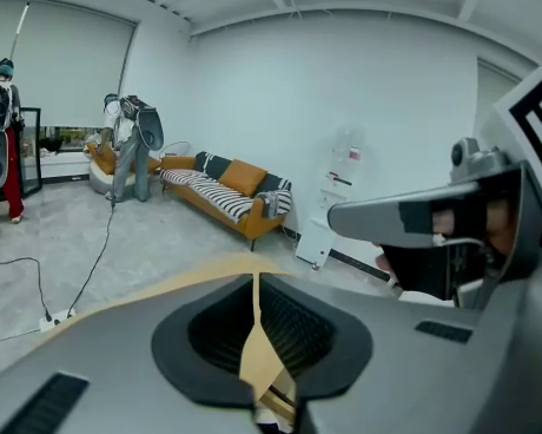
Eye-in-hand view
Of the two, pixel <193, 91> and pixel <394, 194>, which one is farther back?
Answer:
pixel <193, 91>
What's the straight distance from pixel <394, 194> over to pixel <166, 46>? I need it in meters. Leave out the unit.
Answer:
3.86
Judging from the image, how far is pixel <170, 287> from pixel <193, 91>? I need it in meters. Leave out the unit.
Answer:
3.07
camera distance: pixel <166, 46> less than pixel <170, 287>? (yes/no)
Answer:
No.
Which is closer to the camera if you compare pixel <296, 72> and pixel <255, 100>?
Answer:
pixel <296, 72>
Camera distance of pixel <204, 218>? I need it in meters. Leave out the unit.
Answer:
2.03
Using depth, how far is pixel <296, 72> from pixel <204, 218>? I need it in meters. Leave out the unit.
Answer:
2.04
